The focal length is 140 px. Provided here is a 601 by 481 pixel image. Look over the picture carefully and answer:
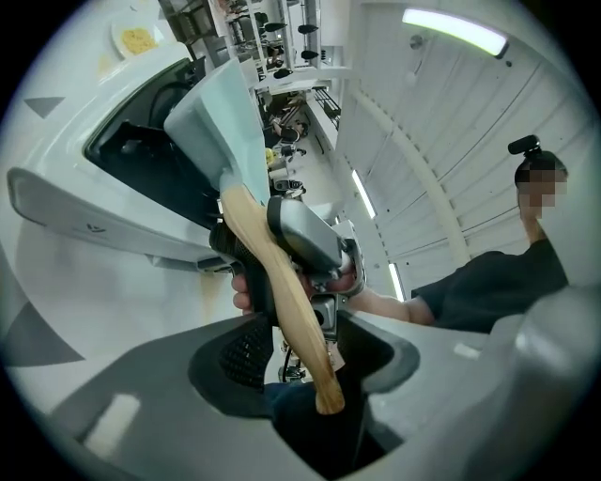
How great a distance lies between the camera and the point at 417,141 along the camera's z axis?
1.437m

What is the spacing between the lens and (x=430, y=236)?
1755mm

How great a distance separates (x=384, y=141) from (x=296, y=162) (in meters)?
3.170

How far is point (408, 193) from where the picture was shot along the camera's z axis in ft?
6.622

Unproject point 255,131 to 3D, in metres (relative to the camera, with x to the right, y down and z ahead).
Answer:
(-0.085, -0.202, 0.210)

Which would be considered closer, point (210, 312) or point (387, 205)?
point (210, 312)

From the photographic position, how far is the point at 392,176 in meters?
2.276

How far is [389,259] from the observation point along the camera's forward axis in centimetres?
309.8

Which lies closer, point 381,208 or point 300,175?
point 381,208

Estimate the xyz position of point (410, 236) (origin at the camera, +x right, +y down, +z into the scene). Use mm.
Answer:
(1955, -140, 2220)

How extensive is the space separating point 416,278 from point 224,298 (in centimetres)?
307.6

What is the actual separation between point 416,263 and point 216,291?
2980 millimetres

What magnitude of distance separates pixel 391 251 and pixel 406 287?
858 mm

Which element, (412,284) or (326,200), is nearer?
(412,284)

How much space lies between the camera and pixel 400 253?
262.4cm

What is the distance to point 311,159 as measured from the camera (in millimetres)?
4572

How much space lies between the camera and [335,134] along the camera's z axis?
3945 mm
